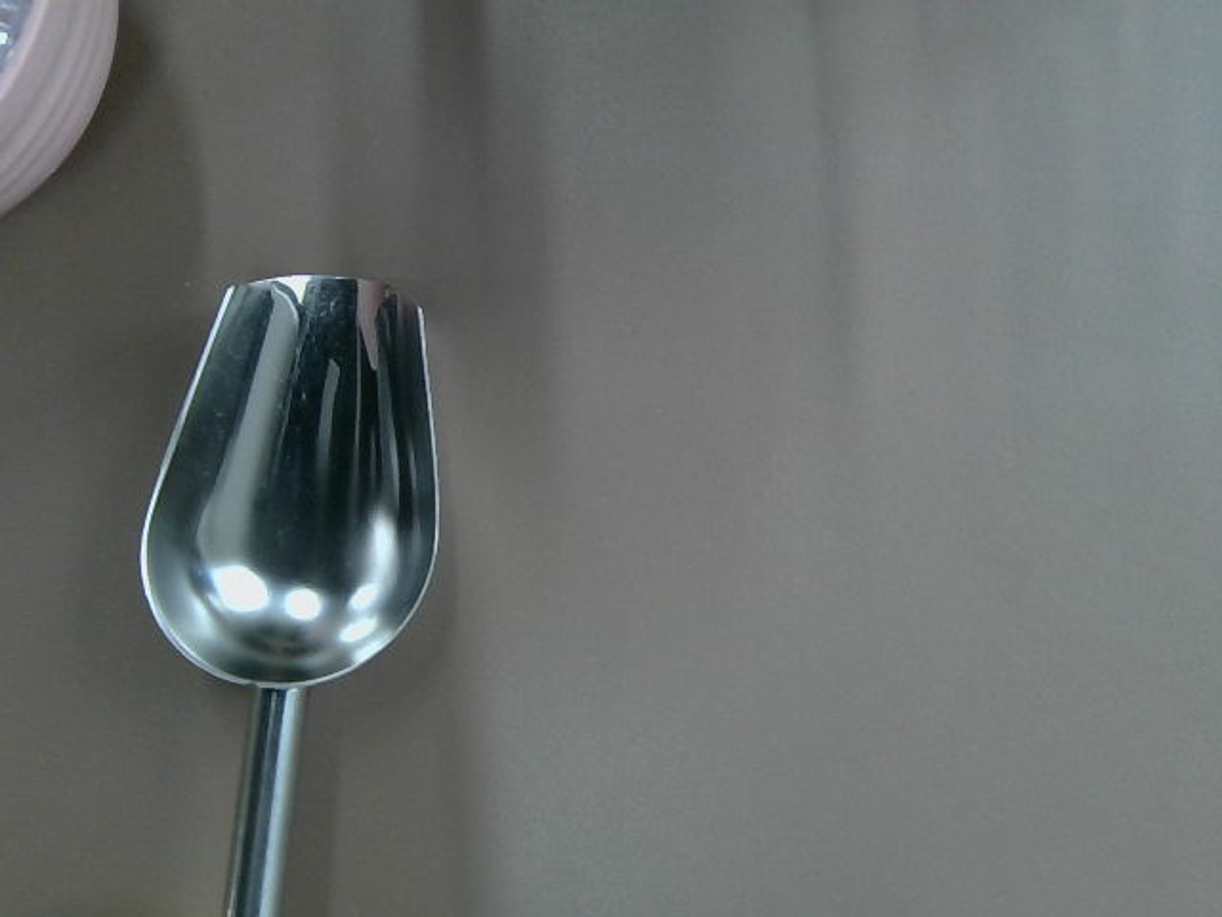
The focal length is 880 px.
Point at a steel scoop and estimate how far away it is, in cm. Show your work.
Location: (296, 518)
Endpoints: (142, 550), (399, 630)
Apparent span = sqrt((399 - 142)**2 + (630 - 550)**2) = 269 px
Real span ~ 8.8 cm
Depth = focal length * real span / apparent span = 880 * 8.8 / 269 = 28.8 cm
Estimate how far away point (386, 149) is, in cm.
33.4
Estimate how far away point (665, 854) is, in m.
0.338
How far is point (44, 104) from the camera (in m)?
0.259
